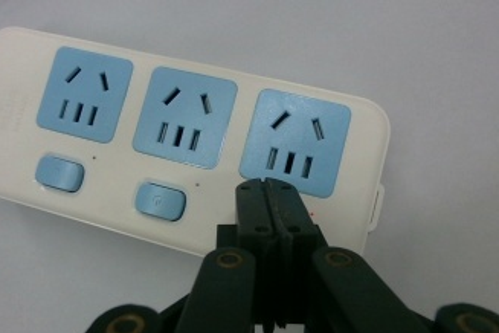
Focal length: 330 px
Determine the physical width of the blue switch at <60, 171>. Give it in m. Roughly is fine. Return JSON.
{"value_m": 0.01}

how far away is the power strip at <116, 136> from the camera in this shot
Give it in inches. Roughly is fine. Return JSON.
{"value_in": 5}

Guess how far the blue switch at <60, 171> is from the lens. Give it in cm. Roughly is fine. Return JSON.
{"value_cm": 13}

